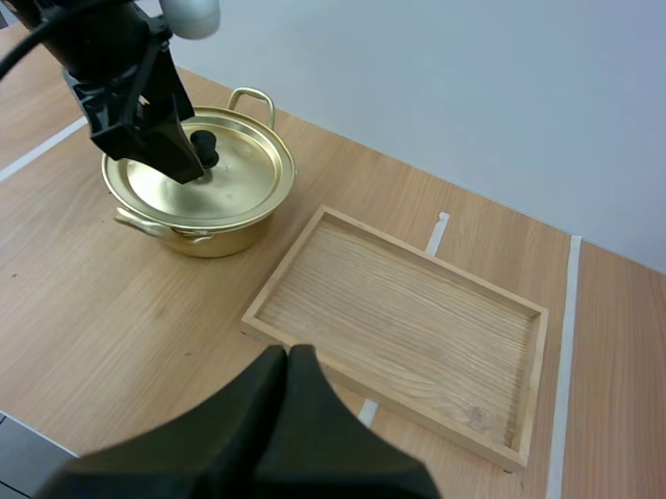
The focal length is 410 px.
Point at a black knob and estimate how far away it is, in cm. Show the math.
Position in the image: (204, 139)
Endpoints: (199, 130), (215, 164)
Apparent size = √((215 − 199)² + (164 − 130)²) = 38 px
Physical size ≈ 3.2 cm
Distance = focal length × physical size ÷ apparent size = 410 × 3.2 ÷ 38 = 34.5 cm
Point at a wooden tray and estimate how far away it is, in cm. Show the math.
Position in the image: (429, 340)
Endpoints: (281, 262), (536, 395)
Apparent size = √((536 − 281)² + (395 − 262)²) = 288 px
Physical size ≈ 25.7 cm
Distance = focal length × physical size ÷ apparent size = 410 × 25.7 ÷ 288 = 36.6 cm
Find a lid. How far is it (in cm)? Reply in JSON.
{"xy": [251, 179], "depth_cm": 37.3}
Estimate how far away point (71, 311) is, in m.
0.351
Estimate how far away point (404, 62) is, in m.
0.438
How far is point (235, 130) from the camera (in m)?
0.418
